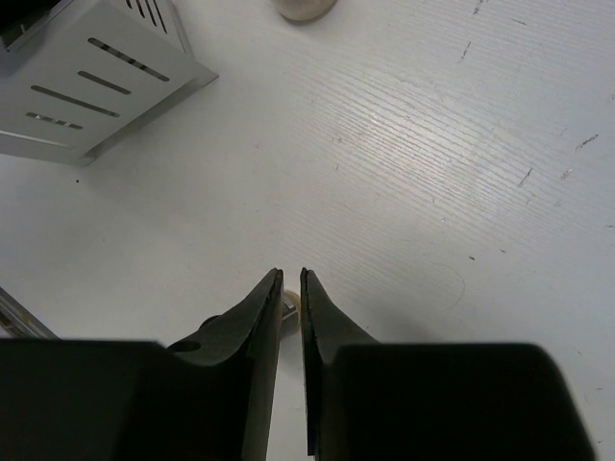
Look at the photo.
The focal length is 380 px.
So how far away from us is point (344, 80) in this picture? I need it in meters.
Roughly 0.31 m from the viewpoint.

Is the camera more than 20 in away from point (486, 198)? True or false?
False.

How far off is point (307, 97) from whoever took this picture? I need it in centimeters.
I'd estimate 32 cm.

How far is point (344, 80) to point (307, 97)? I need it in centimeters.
Best guess: 3 cm.

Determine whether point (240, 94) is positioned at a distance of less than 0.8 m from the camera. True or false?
True.

